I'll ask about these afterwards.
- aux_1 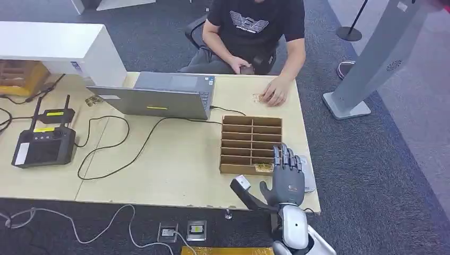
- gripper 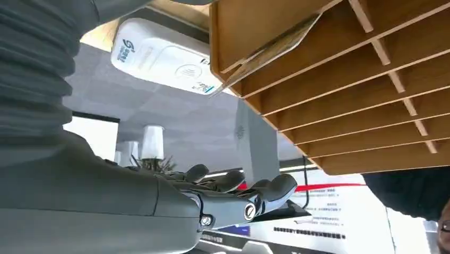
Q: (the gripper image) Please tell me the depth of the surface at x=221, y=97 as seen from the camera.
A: Roughly 211.6 cm.
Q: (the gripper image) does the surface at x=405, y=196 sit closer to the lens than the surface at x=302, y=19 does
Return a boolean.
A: False
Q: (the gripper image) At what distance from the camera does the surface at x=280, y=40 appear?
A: Roughly 13.0 cm.
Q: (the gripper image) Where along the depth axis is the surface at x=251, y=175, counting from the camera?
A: Roughly 129.3 cm.
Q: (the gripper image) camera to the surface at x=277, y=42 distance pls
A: Roughly 13.2 cm.
